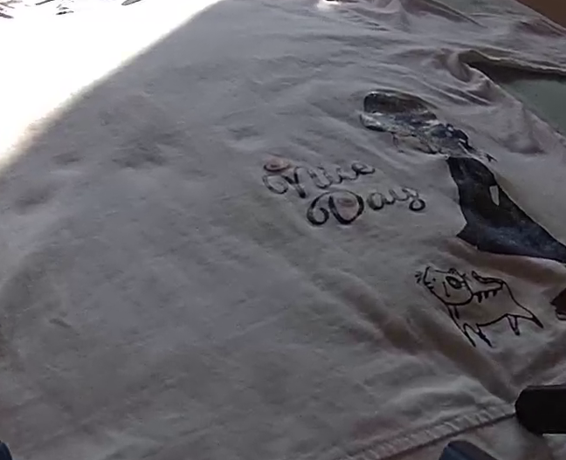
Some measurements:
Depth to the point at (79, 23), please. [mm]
Approximately 445 mm

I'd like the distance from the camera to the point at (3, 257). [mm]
Approximately 240 mm

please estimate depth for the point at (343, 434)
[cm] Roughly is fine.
Approximately 21 cm

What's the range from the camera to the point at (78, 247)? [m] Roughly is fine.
Approximately 0.25 m

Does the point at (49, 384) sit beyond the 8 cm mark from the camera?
Yes

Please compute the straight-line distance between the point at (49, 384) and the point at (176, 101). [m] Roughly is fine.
Approximately 0.20 m

